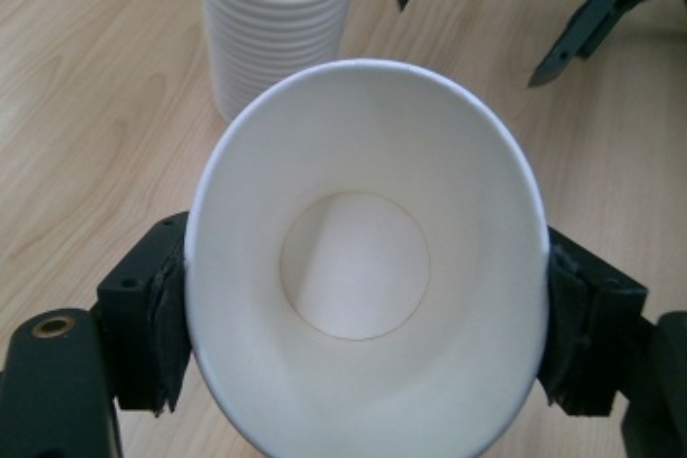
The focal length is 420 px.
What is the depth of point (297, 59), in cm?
20.2
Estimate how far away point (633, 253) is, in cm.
24.9
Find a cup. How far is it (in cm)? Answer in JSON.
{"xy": [358, 262], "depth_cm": 13.3}
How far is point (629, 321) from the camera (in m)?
0.068
